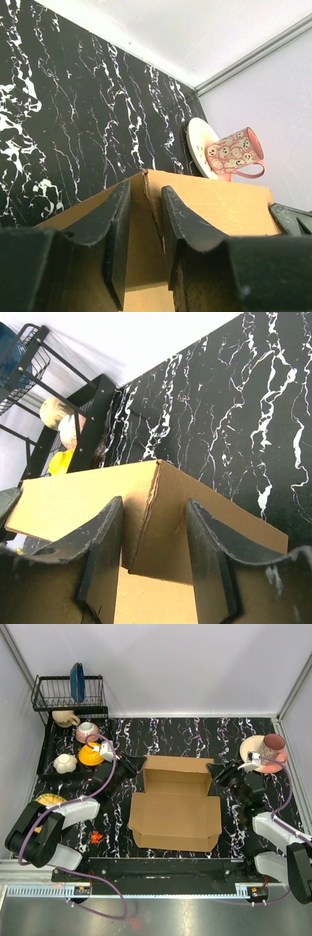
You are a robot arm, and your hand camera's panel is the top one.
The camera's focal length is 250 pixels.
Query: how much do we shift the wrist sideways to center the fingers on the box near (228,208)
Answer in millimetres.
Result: Right by 68 mm.
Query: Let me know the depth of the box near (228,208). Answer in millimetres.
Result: 216 mm.
